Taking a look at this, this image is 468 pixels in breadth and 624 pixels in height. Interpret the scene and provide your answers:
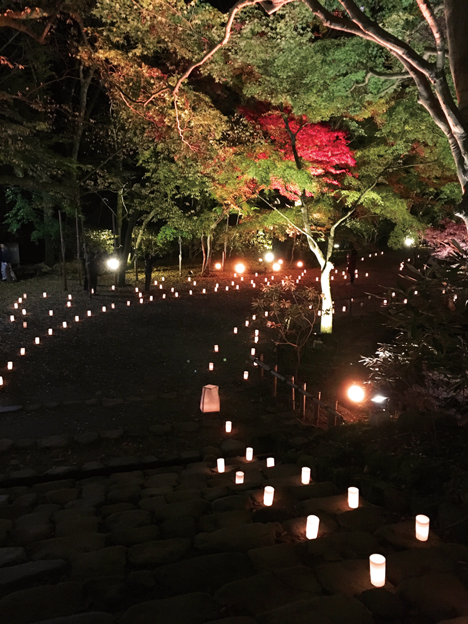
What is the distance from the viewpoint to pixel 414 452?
4.44 meters

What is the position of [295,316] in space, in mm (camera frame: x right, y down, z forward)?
(1334, 102, 9656)

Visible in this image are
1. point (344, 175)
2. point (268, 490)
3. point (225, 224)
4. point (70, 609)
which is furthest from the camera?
point (225, 224)

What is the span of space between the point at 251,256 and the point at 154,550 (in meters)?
23.0

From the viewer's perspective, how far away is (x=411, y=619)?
2275mm

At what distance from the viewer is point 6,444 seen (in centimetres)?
565

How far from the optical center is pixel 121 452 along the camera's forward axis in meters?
5.77

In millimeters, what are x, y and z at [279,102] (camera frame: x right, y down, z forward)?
(1038, -4736, 10062)

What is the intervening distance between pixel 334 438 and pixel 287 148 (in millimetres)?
7824

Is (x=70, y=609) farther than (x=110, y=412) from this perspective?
No

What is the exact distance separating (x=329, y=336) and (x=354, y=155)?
15.1 ft

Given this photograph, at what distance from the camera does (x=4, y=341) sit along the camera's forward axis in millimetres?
10375

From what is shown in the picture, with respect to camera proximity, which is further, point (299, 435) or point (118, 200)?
point (118, 200)

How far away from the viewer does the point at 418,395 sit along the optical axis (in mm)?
7047

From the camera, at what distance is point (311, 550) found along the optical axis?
2941 millimetres

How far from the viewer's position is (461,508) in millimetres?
3359

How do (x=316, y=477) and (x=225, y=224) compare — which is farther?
(x=225, y=224)

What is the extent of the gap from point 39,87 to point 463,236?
42.9ft

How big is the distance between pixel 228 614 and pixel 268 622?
0.26m

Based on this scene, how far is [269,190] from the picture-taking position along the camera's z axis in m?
13.8

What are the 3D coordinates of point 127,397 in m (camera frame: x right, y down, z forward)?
(-1.79, 1.45, 7.50)

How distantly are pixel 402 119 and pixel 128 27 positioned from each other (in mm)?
6897

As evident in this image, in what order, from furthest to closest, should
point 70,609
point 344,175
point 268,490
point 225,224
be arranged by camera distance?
point 225,224 → point 344,175 → point 268,490 → point 70,609
